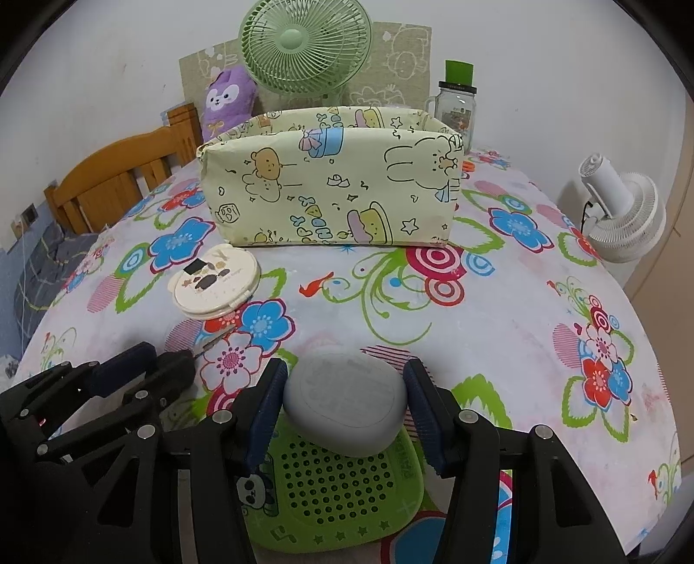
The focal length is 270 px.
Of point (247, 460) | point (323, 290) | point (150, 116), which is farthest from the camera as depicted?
point (150, 116)

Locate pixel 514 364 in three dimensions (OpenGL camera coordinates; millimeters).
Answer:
(104, -41, -137)

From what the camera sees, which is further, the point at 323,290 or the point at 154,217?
the point at 154,217

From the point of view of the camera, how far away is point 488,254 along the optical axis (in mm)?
208

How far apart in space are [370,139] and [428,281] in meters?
0.107

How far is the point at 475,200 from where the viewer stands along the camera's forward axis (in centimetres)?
28.0

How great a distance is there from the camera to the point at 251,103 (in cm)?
43.3

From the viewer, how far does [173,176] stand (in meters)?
0.434

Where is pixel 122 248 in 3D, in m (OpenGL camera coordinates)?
(-0.289, 0.063, -0.255)

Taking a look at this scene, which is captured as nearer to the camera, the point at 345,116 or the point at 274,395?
the point at 274,395

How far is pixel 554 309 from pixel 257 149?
24.7 centimetres

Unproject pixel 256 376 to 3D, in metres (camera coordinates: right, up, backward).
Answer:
(-0.050, -0.045, -0.142)

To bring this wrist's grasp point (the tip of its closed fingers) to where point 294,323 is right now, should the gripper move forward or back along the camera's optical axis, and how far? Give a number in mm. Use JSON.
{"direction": "forward", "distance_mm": 38}

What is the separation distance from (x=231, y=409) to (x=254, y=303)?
11.0 cm

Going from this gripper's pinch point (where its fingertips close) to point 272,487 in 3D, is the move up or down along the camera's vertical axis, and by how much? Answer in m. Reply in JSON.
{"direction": "down", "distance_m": 0.048}

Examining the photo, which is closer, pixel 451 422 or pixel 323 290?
pixel 451 422

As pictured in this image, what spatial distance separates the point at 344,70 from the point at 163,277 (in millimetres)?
371

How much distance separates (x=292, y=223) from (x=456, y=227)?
154 millimetres

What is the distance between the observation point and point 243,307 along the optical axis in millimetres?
179

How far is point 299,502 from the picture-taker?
89 mm

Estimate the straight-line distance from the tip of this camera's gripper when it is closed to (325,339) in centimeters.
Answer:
3.3

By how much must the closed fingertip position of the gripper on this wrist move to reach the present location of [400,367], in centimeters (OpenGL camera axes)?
(3.0, -0.2, -1.4)

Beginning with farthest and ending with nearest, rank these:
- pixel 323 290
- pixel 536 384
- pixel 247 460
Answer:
pixel 323 290 > pixel 536 384 > pixel 247 460

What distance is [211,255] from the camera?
20.9 cm

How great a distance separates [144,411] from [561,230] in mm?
412

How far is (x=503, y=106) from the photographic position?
0.427 m

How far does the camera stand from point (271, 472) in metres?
0.098
